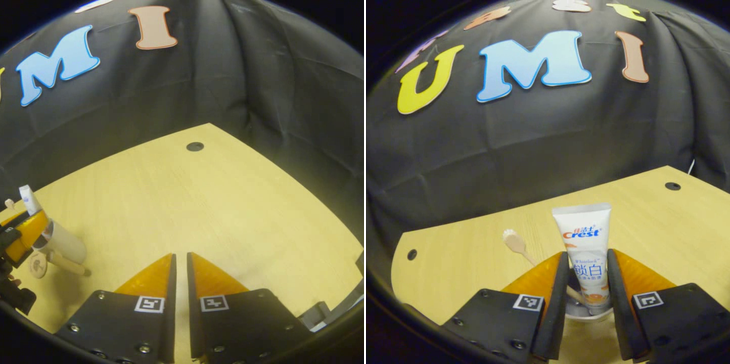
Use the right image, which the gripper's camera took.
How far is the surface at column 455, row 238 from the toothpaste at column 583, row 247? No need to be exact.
50 centimetres
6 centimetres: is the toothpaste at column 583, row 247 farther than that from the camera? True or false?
True
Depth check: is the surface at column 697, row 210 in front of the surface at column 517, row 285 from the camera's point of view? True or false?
False
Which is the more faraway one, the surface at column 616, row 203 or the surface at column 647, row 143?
The surface at column 647, row 143
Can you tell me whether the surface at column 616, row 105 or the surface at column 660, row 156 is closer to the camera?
The surface at column 616, row 105
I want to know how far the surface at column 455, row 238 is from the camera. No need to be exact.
44 centimetres
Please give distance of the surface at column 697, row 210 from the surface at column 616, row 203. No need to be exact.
26 centimetres
